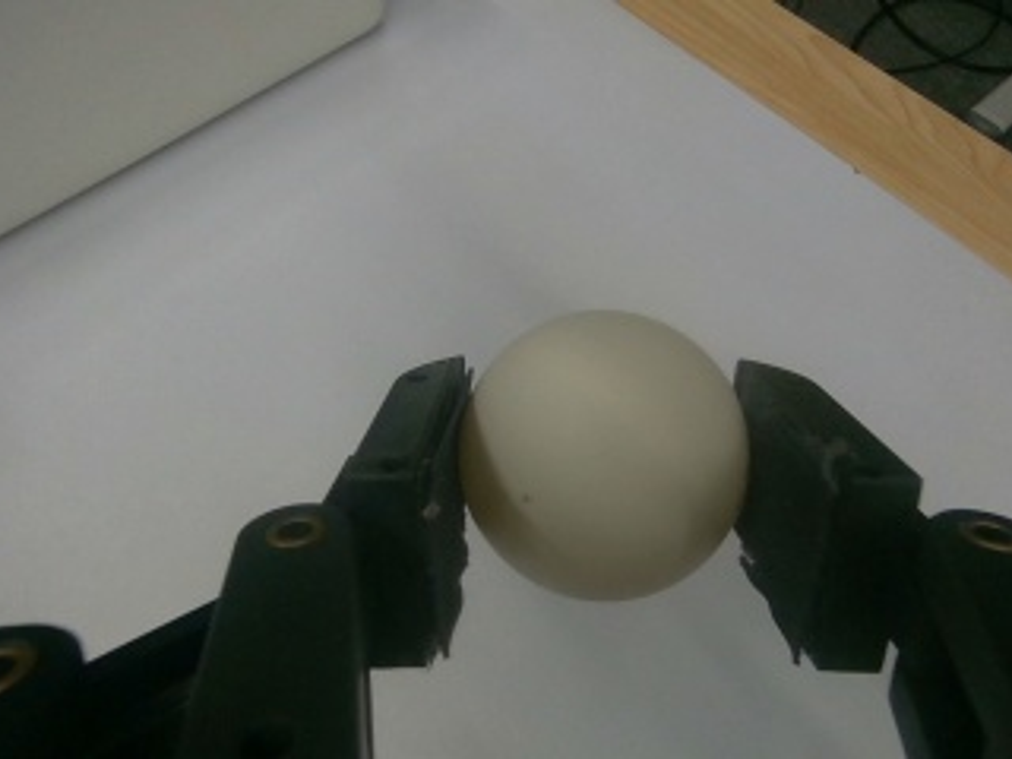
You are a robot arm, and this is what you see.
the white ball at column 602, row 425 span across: 3.8 centimetres
